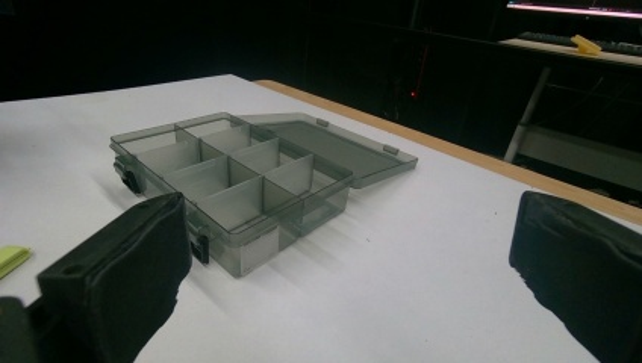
What's the z-distance of the spot at (568, 20) from the camera in metres?
1.27 meters
What's the depth to the spot at (417, 96) in metres?
1.94 meters
how far away is the spot at (471, 120) from the camera in this shot
[metres]
1.77 meters
In the actual world, the spot at (441, 167) is how far from the spot at (236, 333) in metres?
0.32 meters
Judging by depth only, is the spot at (236, 333) nearer to the viewer than the spot at (386, 91)? Yes or no?
yes
